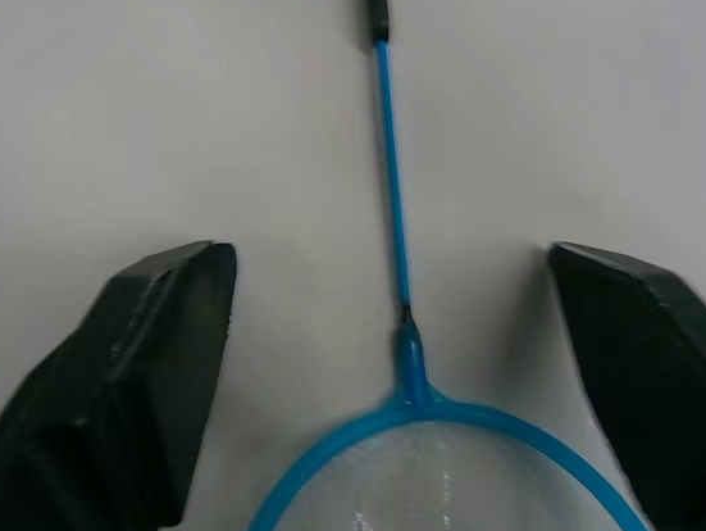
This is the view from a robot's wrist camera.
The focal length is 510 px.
What distance separates point 361,430 from the camera?
Options: 99 millimeters | 204 millimeters | 422 millimeters | 871 millimeters
=> 99 millimeters
Report the depth value at point 468,434.
Options: 58 millimeters | 99 millimeters | 169 millimeters | 289 millimeters
=> 99 millimeters
Is point 500,339 less than 64 millimeters away from where the picture was taken?
Options: No | Yes
=> No
From where this photo was taken, how far away is point 502,185?
Options: 190 millimeters | 100 millimeters
=> 100 millimeters
Tell me how far it is between point 226,282 and point 500,339.
Options: 38 millimeters | 55 millimeters | 80 millimeters
=> 55 millimeters
So how far away from us is point 341,337 in this picture?
Options: 99 millimeters | 64 millimeters | 41 millimeters | 26 millimeters
=> 99 millimeters
Tell me the distance from the viewpoint to point 226,282.
Options: 91 millimeters | 189 millimeters
=> 91 millimeters
Where along the depth axis is point 336,457, counting from the camera?
Options: 149 millimeters | 98 millimeters
=> 98 millimeters
